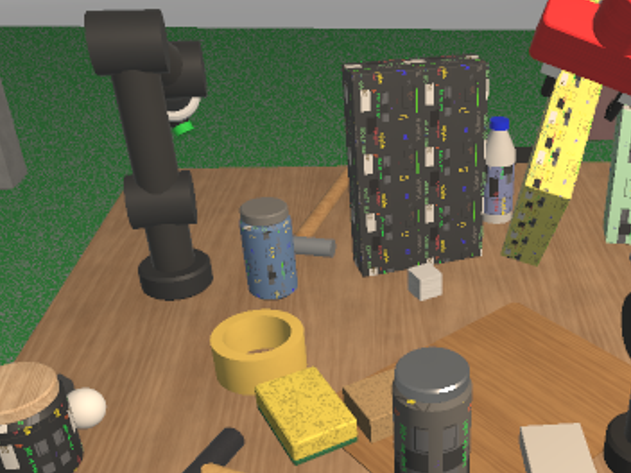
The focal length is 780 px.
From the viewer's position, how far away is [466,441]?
27.56 inches

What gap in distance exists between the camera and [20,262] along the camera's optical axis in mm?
2611

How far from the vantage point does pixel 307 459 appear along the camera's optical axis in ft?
2.621

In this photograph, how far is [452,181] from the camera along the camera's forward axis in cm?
108.2

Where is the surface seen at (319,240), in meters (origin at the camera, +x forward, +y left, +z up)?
(1.171, -0.009, -0.007)

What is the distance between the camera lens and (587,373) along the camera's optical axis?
0.879m

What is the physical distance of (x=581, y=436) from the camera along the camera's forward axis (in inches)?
29.72

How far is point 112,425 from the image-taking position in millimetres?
887

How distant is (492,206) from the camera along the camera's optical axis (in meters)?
1.229

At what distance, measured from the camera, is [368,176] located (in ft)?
3.450
